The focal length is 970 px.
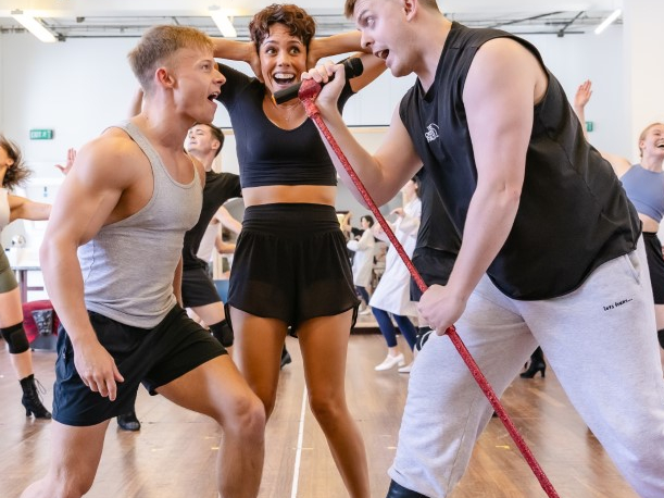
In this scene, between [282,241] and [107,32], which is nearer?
[282,241]

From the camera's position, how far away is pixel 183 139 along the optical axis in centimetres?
240

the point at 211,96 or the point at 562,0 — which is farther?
the point at 562,0

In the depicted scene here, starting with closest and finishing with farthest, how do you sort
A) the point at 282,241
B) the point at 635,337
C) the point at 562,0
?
the point at 635,337, the point at 282,241, the point at 562,0

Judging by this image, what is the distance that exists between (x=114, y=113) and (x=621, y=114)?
874cm

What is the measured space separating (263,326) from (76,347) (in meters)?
0.57

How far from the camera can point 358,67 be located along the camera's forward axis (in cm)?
235

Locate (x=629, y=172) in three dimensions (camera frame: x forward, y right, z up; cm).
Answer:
(527, 162, 42)

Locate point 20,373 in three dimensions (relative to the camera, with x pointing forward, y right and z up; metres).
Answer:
(5.31, -1.72, -0.68)

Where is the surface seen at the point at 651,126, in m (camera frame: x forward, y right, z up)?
(5.18, 1.70, 0.65)

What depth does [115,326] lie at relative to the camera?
2.24 meters

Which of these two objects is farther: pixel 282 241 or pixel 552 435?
pixel 552 435

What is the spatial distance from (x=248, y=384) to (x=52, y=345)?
7.85 metres

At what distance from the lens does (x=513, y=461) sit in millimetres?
3994

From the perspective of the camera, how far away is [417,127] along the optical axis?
2.18m

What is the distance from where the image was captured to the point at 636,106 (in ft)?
40.9

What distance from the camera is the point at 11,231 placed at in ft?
51.4

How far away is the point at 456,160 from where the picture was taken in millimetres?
2096

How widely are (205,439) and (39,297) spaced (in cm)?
945

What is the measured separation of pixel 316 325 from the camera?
2.57 m

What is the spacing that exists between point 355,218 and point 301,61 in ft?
53.9

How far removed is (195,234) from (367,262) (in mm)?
5419

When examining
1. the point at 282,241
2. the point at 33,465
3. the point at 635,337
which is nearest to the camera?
the point at 635,337
